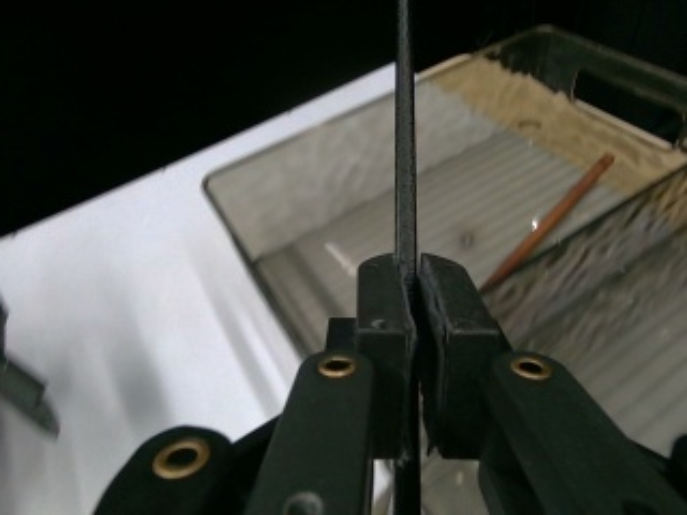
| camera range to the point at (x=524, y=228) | 29.9 cm |
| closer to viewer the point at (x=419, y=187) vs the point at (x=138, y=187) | the point at (x=419, y=187) |
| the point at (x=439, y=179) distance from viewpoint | 34.2 cm |
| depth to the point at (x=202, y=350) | 28.1 cm |
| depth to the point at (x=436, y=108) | 32.1 cm |
